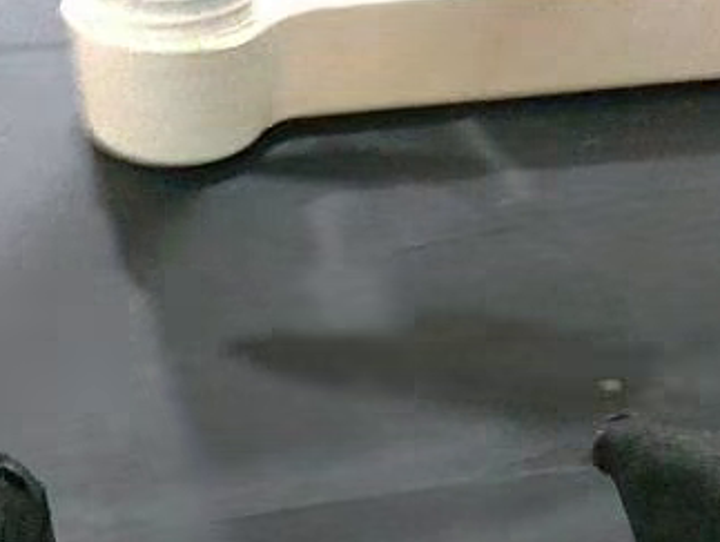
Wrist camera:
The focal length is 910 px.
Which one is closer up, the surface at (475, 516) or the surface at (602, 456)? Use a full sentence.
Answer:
Looking at the surface at (475, 516) and the surface at (602, 456), what sits nearer the lens is the surface at (602, 456).
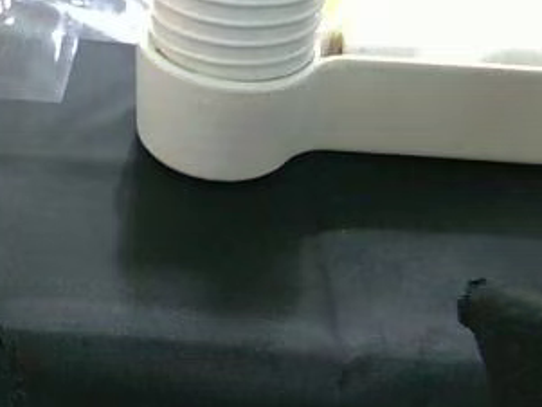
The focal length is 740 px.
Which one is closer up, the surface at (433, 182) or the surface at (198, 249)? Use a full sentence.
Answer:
Looking at the surface at (433, 182) and the surface at (198, 249), what sits nearer the lens is the surface at (198, 249).
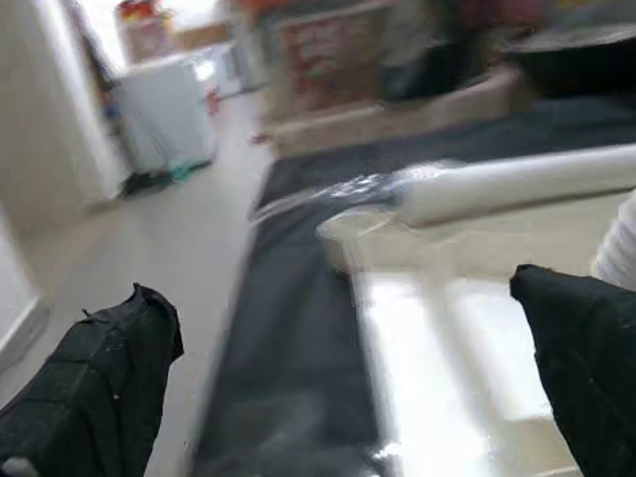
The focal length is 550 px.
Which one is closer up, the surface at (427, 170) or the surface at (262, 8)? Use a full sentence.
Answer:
Looking at the surface at (427, 170) and the surface at (262, 8), what sits nearer the lens is the surface at (427, 170).
